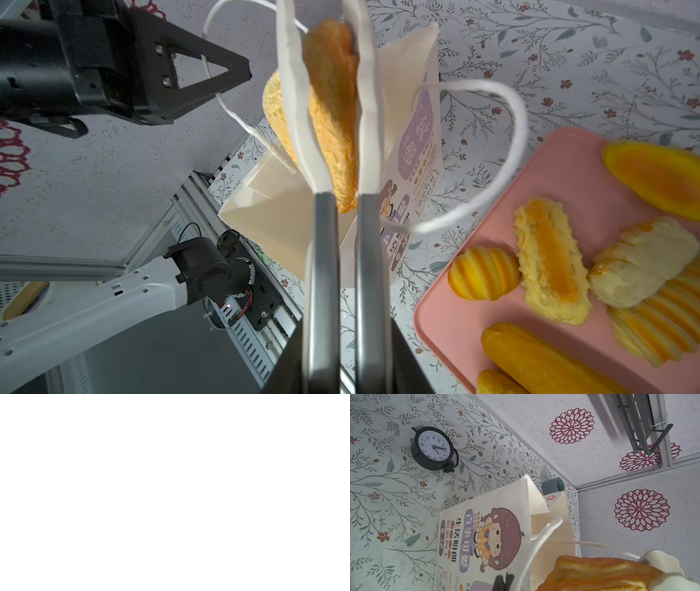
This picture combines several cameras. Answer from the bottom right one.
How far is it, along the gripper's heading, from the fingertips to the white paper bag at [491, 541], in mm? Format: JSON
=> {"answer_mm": 42}
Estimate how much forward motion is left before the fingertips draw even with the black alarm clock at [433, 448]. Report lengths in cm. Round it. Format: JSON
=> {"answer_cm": 30}
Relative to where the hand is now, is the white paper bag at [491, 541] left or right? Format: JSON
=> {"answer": "left"}
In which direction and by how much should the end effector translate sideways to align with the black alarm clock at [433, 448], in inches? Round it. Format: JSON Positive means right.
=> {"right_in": -7}
